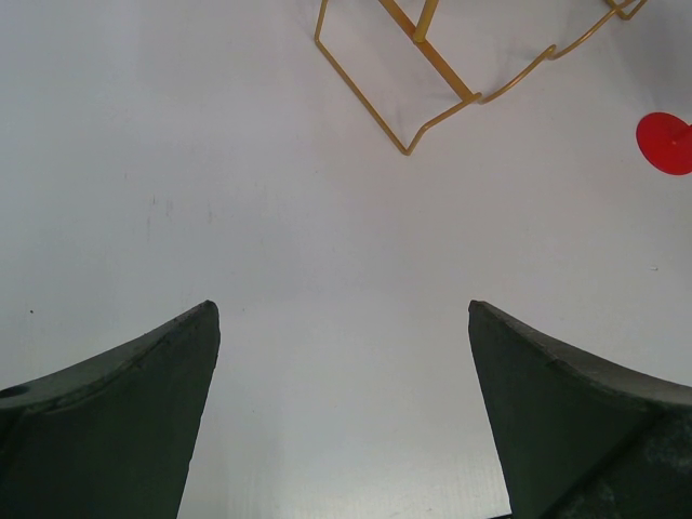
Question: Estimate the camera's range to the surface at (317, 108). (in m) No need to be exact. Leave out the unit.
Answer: 0.39

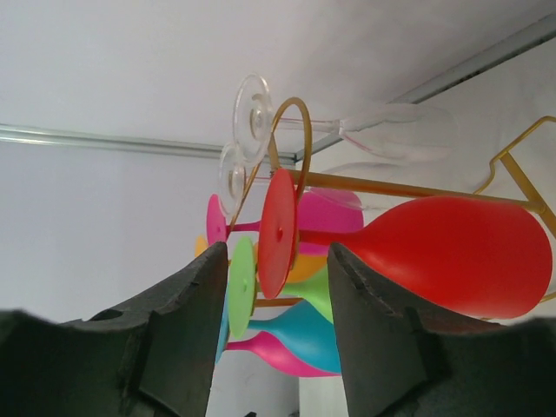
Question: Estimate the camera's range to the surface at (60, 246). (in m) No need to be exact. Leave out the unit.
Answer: 0.76

